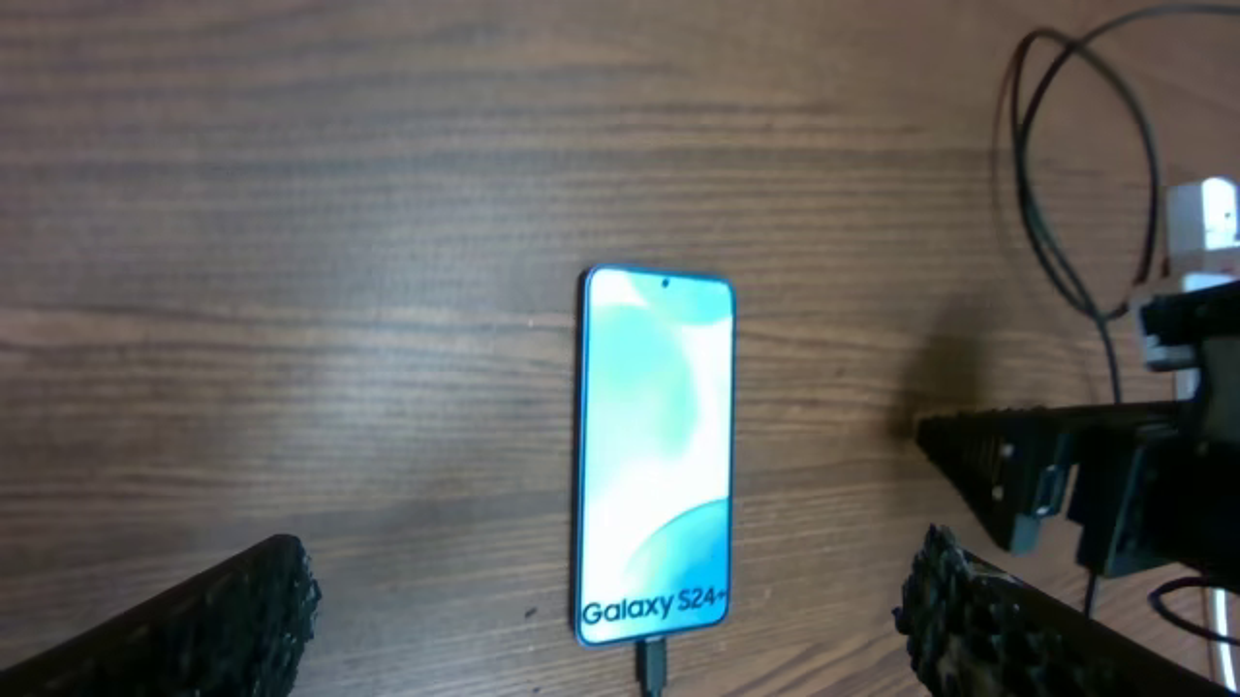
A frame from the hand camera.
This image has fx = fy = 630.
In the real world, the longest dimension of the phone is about 15.7cm.
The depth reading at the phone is 27.5cm.
